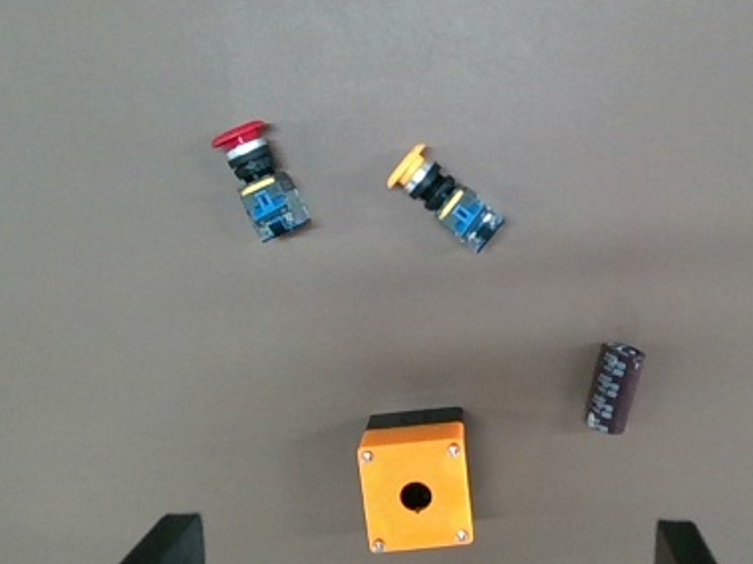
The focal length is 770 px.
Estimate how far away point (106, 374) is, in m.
0.563
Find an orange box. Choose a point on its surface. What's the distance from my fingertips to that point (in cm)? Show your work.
Where the fingertips would meet: pixel (437, 539), depth ~ 16.4 cm
Orange box: pixel (414, 475), depth ~ 51.8 cm
Ahead = object depth - fingertip depth = 51.8 - 16.4 = 35.4 cm
Right of the fingertips ~ -3.9 cm
Down from the fingertips ~ 8.6 cm
Straight-line distance = sqrt(ahead**2 + right**2 + down**2) = sqrt(35.4**2 + (-3.9)**2 + 8.6**2) = 36.6 cm
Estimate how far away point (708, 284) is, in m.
0.562
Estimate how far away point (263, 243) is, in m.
0.549
